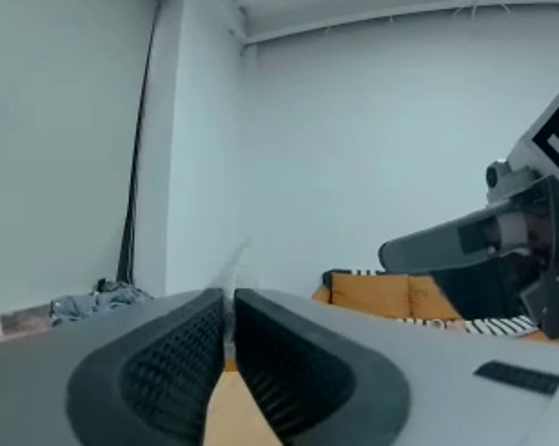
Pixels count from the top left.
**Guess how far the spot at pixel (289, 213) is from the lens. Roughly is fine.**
Around 2.1 m.

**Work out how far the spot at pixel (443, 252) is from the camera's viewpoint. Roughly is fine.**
Maybe 0.2 m.

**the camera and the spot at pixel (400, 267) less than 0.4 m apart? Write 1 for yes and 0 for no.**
1

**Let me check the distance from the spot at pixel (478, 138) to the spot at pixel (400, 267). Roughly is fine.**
Roughly 2.2 m in a straight line.

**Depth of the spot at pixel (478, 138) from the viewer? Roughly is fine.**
Depth: 1.8 m.

